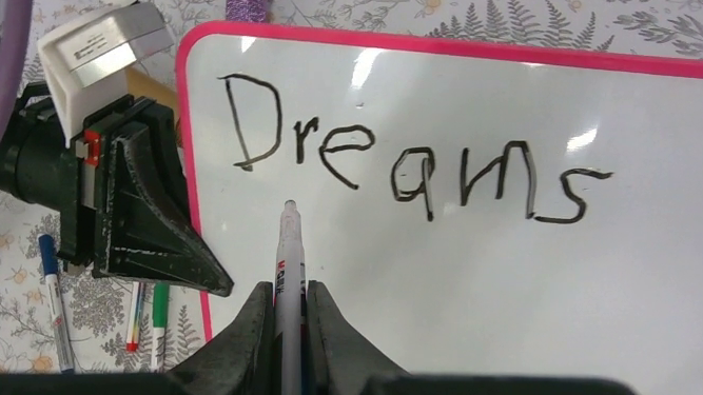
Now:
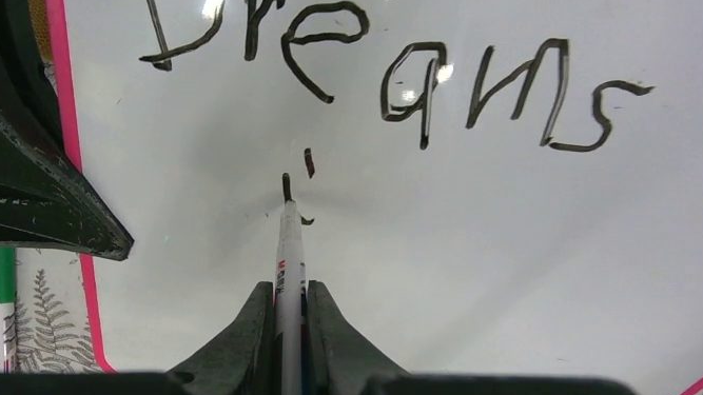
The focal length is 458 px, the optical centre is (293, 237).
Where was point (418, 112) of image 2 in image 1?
[421, 194]
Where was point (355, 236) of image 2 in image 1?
[389, 287]
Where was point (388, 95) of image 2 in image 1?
[396, 183]
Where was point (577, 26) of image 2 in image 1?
[530, 131]
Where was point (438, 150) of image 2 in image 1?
[441, 222]
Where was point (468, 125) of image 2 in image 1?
[462, 204]
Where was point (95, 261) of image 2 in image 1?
[209, 297]
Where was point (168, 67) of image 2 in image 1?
[250, 169]
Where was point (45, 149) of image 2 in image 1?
[178, 221]
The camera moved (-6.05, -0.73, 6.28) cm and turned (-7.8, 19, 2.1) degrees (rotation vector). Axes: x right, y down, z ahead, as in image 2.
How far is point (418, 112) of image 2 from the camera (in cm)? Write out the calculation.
Match in image 1: (421, 194)
Lens distortion: small
Corrected for the turn = (421, 194) rotated by (7.8, -19, -2.1) degrees = (264, 130)
Shift in x = 264 - 418 = -154 px
Pixels from centre = 264 - 293 = -29 px
Depth = (focal length * move right - pixels from centre * move ahead) / shift = (458 * (-6.05) - (-29) * 6.28) / (-154) = (-2770.9 - (-182.12)) / (-154) = -2588.78 / (-154) = 16.8 cm
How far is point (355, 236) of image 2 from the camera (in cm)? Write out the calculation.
Match in image 1: (389, 287)
Lens distortion: small
Corrected for the turn = (389, 287) rotated by (7.8, -19, -2.1) degrees = (236, 223)
Shift in x = 236 - 355 = -119 px
Pixels from centre = 236 - 293 = -57 px
Depth = (focal length * move right - pixels from centre * move ahead) / shift = (458 * (-6.05) - (-57) * 6.28) / (-119) = (-2770.9 - (-357.96)) / (-119) = -2412.94 / (-119) = 20.3 cm
